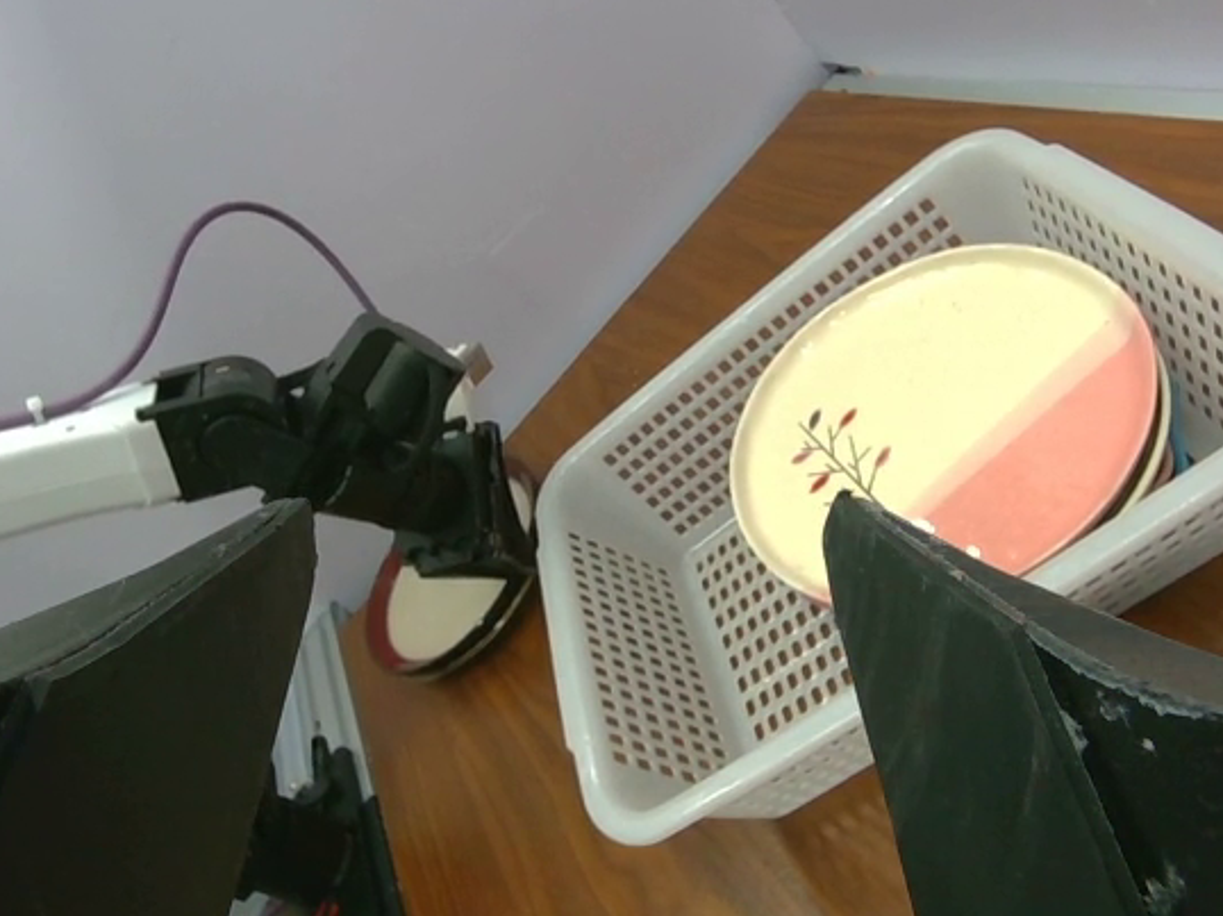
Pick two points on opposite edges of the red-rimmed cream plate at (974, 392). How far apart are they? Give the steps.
Actual size ~ 20.7 cm
Edges: (734, 447), (1157, 387)
Size in pixels = sqrt((1157 - 734)**2 + (447 - 387)**2) = 427 px
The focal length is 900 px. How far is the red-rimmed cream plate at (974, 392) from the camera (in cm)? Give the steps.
Depth = focal length * actual size / size in pixels = 900 * 20.7 / 427 = 43.6 cm
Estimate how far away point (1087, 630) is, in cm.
8.7
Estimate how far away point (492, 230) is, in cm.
83.3
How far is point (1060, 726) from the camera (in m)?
0.08
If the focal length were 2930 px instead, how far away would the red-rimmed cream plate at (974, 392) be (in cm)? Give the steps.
Depth = focal length * actual size / size in pixels = 2930 * 20.7 / 427 = 142.0 cm
